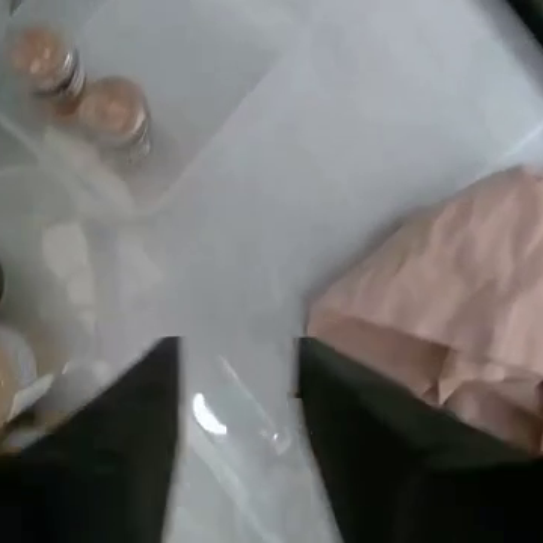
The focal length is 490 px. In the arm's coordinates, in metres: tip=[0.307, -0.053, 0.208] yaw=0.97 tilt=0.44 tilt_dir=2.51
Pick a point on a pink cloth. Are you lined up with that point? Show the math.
Pink cloth: pixel (507, 302)
Spot straight below the gripper: (212, 326)
Offset right in the picture ~ 0.159 m
Offset up in the picture ~ 0.014 m
Picture right, in the arm's axes = (cos(yaw), sin(yaw)) = (cos(0.97), sin(0.97)) = (0.565, 0.825)
Picture up, in the arm's axes = (-sin(yaw), cos(yaw)) = (-0.825, 0.565)
Move = offset right * picture right + offset up * picture up = 0.159 * (0.565, 0.825) + 0.014 * (-0.825, 0.565) = (0.078, 0.139) m
Goal = tip + move = (0.307, -0.053) + (0.078, 0.139) = (0.385, 0.086) m
Length of the move = sqrt(0.078**2 + 0.139**2) = 0.159 m
Lined up (within 0.02 m)? 0.159 >= 0.02, so no
